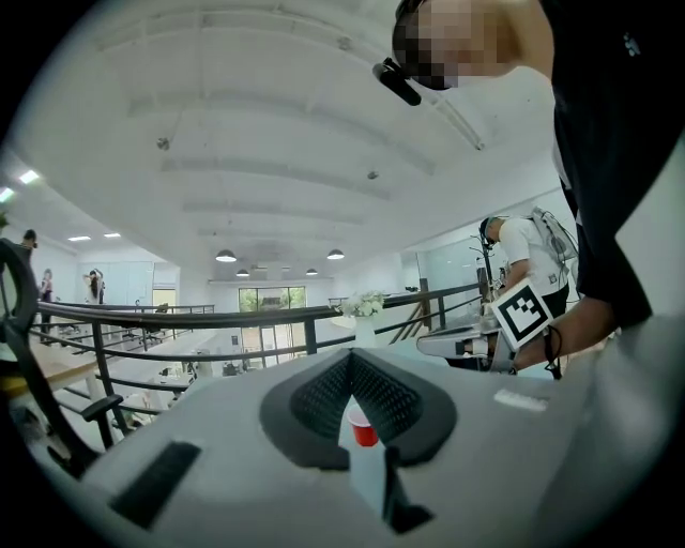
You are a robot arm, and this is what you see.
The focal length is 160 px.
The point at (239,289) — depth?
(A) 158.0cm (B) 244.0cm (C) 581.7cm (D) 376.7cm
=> (C) 581.7cm
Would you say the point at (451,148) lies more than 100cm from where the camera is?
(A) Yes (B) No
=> (A) Yes
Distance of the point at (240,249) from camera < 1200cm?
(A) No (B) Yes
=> (B) Yes
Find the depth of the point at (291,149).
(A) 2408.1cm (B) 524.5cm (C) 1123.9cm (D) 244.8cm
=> (D) 244.8cm
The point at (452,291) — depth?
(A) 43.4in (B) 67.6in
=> (B) 67.6in
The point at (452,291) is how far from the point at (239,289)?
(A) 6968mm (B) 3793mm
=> (A) 6968mm
